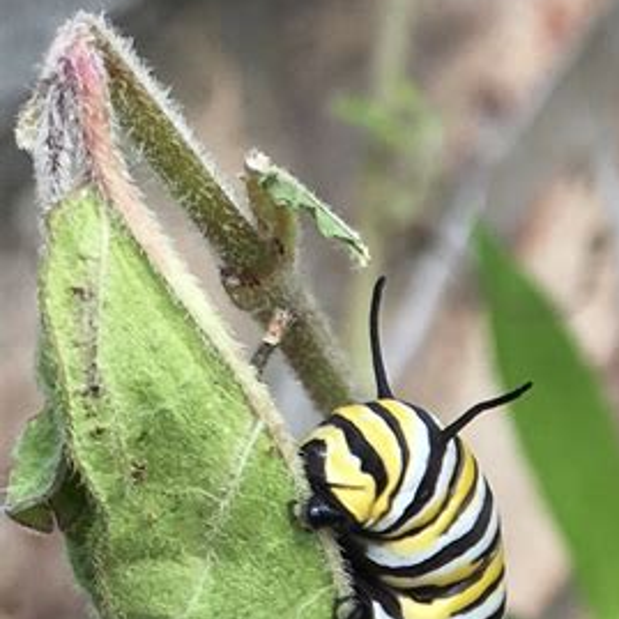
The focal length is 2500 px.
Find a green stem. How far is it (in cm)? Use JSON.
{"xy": [219, 217], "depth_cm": 12.6}
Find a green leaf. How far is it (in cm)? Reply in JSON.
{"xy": [182, 498], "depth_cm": 12.2}
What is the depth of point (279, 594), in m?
0.124
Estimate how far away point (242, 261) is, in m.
0.128
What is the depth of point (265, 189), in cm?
12.6
